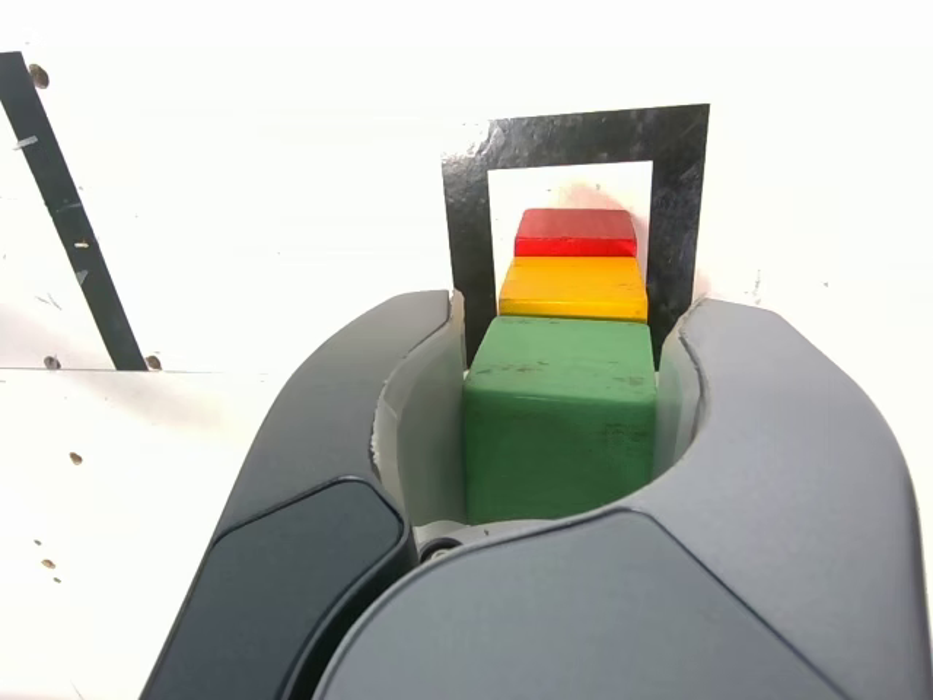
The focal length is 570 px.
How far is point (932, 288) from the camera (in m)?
0.209
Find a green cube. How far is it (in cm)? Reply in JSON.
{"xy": [556, 433], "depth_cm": 11.7}
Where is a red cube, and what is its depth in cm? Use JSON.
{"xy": [548, 232], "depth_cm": 19.4}
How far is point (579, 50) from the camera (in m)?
0.196
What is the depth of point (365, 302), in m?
0.256
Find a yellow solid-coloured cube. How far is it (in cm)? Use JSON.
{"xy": [561, 288], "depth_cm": 16.3}
